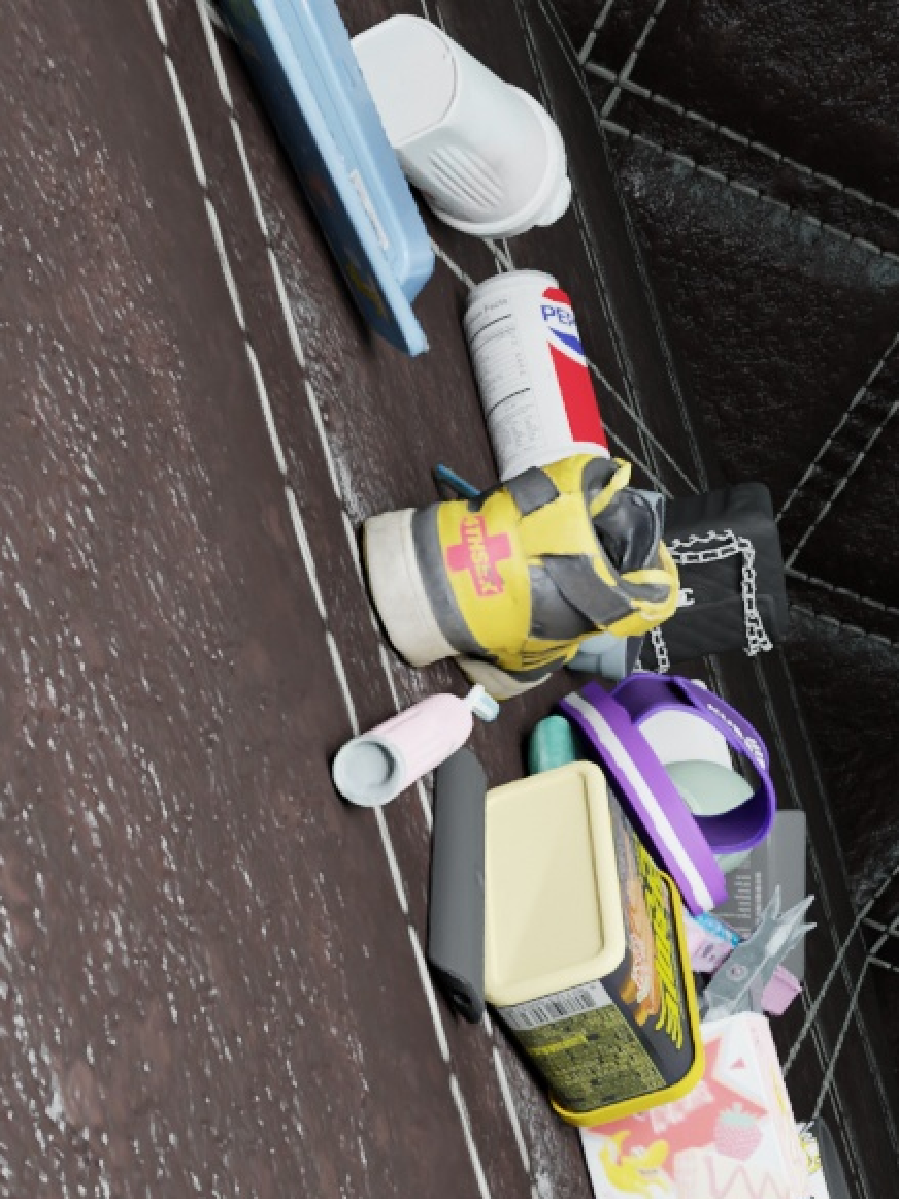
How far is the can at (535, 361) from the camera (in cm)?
120.1
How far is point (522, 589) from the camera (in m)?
0.864
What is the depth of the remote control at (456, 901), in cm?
78.9
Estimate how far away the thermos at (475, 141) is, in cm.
113.3
